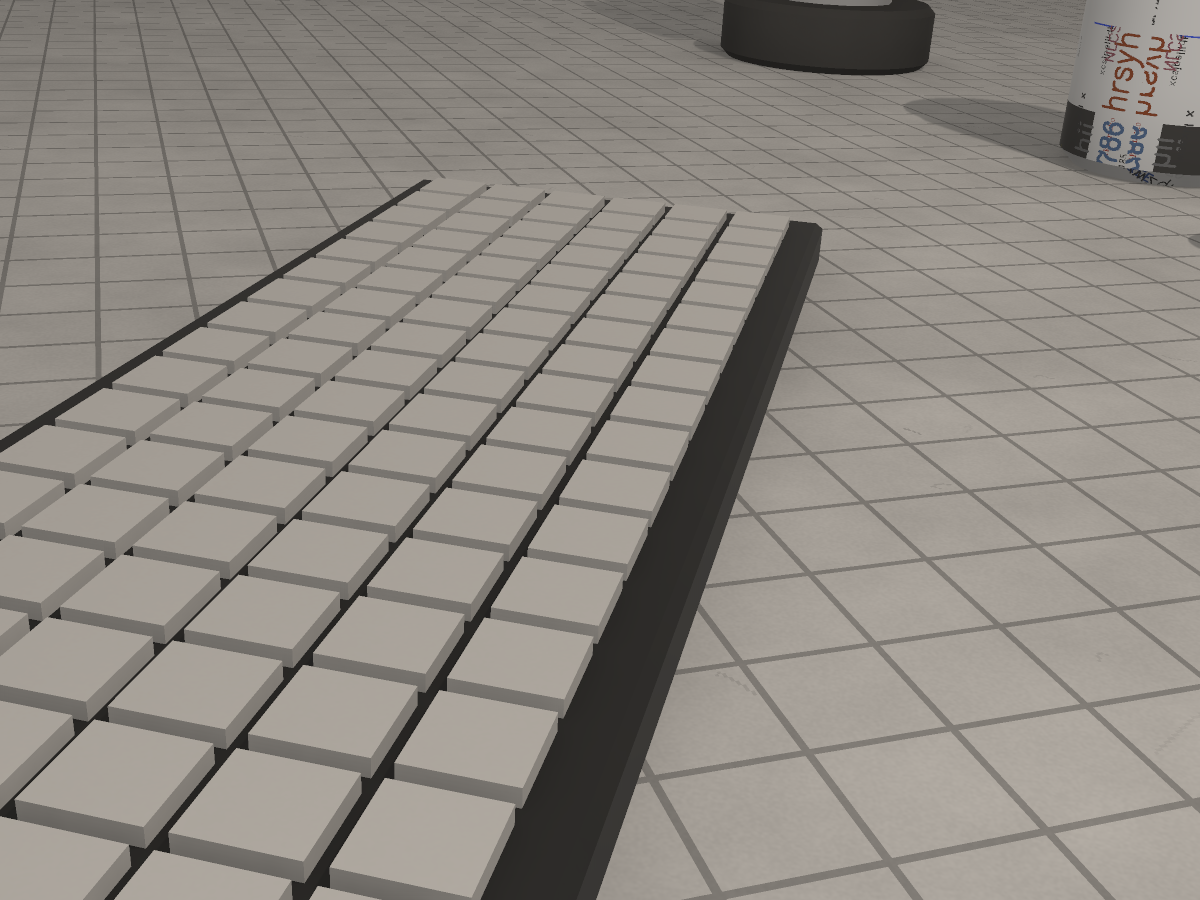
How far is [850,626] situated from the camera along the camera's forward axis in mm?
233

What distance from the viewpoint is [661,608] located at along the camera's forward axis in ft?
0.680

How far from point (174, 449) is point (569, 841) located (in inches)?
4.66

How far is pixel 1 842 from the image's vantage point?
0.149 meters

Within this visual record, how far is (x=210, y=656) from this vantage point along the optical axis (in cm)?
18.4

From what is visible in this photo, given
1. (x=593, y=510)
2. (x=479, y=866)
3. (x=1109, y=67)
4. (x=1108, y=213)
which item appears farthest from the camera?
(x=1109, y=67)

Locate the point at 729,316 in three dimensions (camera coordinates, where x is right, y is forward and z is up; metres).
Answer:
(0.030, 0.325, 0.031)

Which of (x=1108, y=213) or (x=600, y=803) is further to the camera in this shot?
(x=1108, y=213)

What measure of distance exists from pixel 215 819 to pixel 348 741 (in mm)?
20

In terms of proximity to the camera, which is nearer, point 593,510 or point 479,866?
point 479,866

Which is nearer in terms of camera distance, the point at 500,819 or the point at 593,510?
the point at 500,819

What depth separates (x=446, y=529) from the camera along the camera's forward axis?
0.723ft

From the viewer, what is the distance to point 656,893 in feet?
0.564

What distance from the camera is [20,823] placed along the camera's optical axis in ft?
0.499

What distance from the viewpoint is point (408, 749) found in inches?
6.61

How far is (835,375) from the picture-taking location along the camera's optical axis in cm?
34.1

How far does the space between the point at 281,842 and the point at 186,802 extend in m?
0.017

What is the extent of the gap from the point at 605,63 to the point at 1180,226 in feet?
1.207

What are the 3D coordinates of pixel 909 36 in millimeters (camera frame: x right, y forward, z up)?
(175, 782, 234)

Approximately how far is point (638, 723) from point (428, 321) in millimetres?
150

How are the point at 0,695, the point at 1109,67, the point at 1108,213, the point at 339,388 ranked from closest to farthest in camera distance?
1. the point at 0,695
2. the point at 339,388
3. the point at 1108,213
4. the point at 1109,67

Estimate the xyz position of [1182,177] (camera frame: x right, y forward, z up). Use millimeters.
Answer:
(233, 554, 109)

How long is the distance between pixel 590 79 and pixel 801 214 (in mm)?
270
